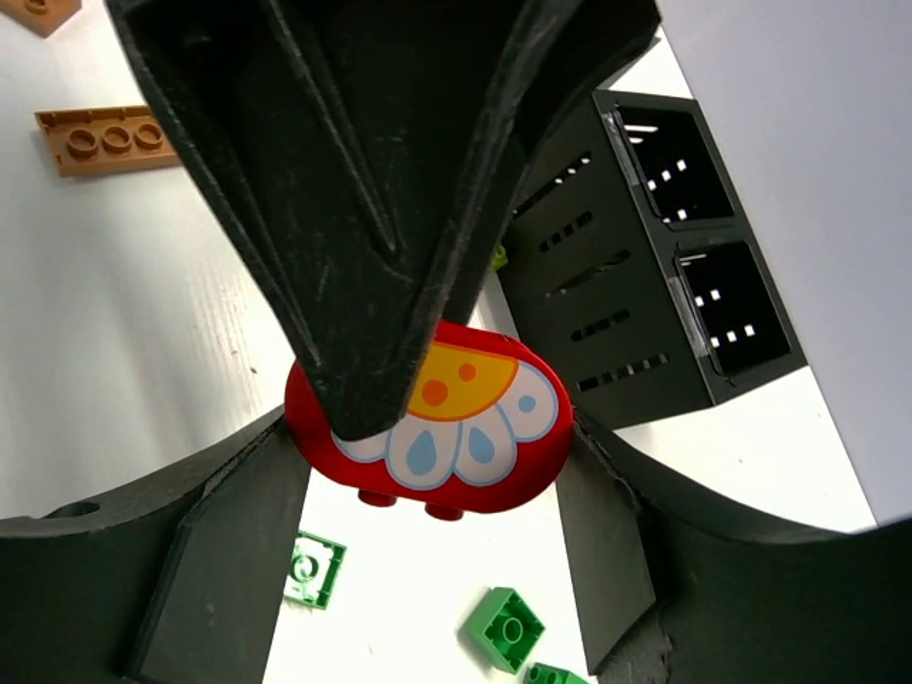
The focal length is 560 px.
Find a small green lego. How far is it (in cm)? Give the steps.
Location: (318, 556)
Edge pixels: (302, 602), (322, 539)
Span in the image = √((322 − 302)² + (602 − 539)²) = 66 px
True span ≈ 3.1 cm
Distance = focal length × true span ÷ span in the image = 560 × 3.1 ÷ 66 = 26.3 cm
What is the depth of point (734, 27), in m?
0.58
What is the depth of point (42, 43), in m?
0.30
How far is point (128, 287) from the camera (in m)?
0.28
